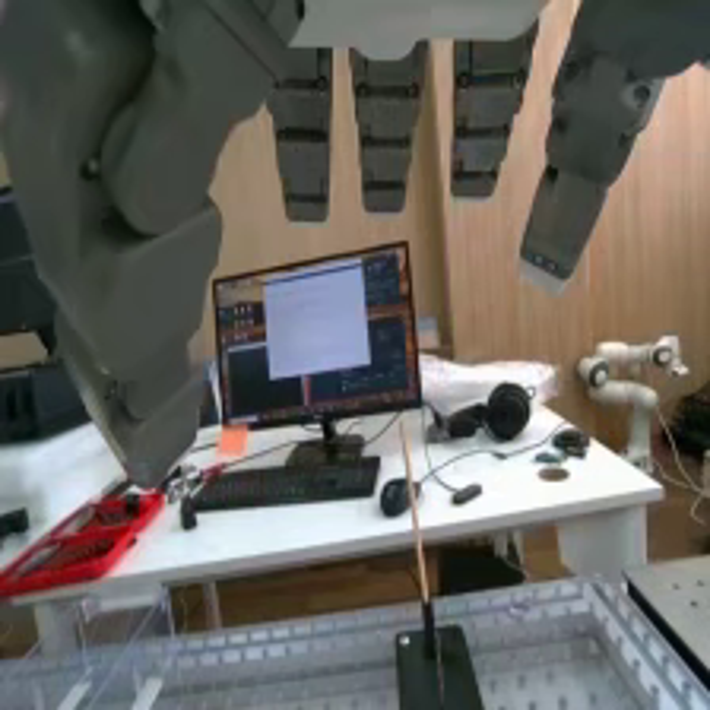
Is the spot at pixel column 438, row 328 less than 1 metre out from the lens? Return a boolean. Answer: false
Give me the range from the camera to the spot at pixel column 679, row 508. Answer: It's 233.5 centimetres away.
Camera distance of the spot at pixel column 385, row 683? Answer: Its depth is about 42.4 centimetres.
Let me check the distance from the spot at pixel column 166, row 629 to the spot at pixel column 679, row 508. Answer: It comes to 272.7 centimetres.
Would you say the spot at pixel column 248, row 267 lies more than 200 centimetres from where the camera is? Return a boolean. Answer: true
